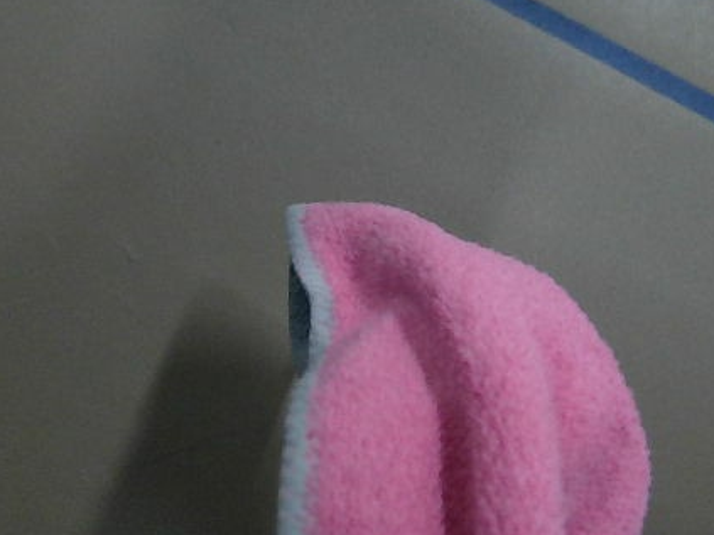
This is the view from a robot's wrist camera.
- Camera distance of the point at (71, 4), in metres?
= 0.324
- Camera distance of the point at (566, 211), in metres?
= 0.327
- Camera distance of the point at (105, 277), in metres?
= 0.325
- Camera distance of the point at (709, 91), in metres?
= 0.326
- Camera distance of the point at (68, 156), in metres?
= 0.325
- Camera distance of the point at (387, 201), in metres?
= 0.326
